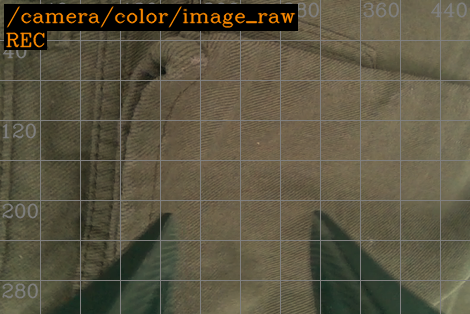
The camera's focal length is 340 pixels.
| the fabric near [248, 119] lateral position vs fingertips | 0.1in to the right |
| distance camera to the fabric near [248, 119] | 6.4in |
